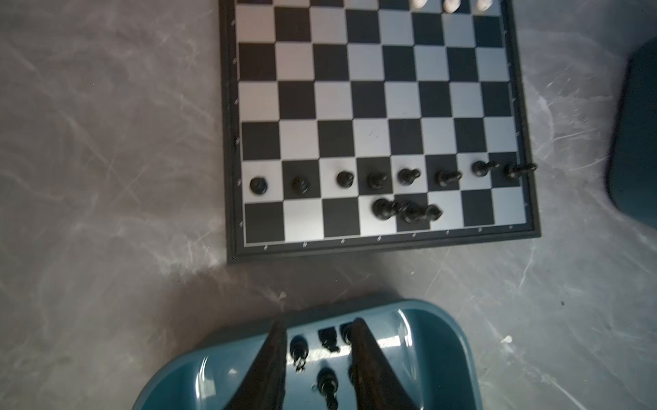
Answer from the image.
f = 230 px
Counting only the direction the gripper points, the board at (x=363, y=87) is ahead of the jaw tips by 19.1 centimetres.
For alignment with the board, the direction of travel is right.
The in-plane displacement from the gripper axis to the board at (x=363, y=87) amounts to 4.7 centimetres to the right and 7.9 centimetres up.
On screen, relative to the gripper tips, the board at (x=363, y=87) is higher.
